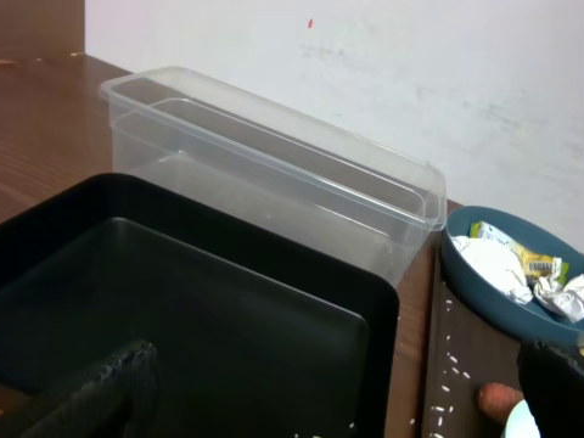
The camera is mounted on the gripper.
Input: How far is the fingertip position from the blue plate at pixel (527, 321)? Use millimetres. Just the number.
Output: 331
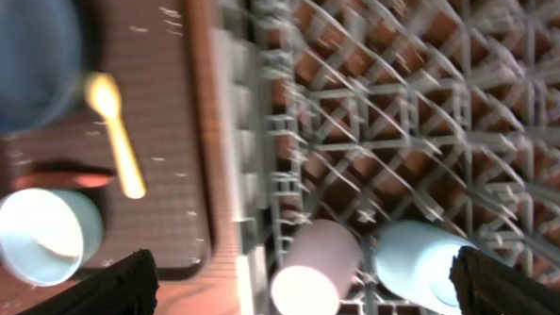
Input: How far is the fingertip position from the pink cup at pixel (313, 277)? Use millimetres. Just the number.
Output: 167
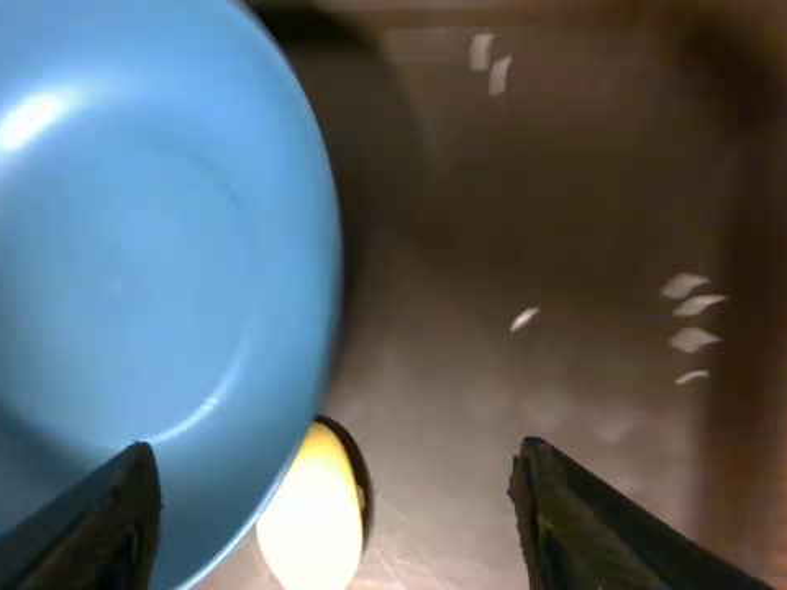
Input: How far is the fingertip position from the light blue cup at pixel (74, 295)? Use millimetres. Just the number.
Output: 150
